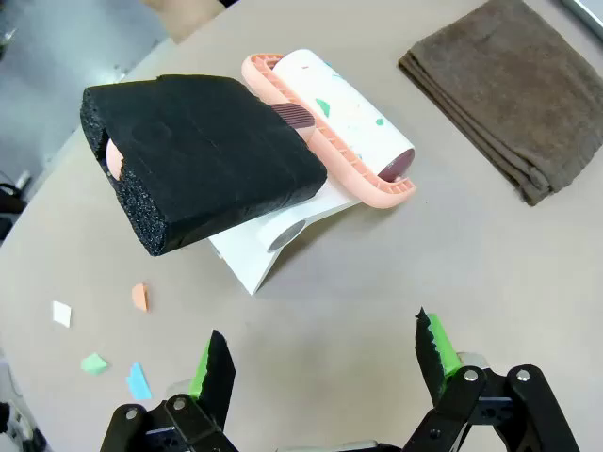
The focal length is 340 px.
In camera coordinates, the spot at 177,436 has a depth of 8.3cm.
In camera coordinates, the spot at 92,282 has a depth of 27.0cm.
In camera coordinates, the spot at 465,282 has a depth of 22.5cm.
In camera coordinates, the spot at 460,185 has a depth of 23.3cm.
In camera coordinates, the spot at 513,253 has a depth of 22.2cm.
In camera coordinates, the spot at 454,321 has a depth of 22.3cm.
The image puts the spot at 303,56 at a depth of 19.9cm.
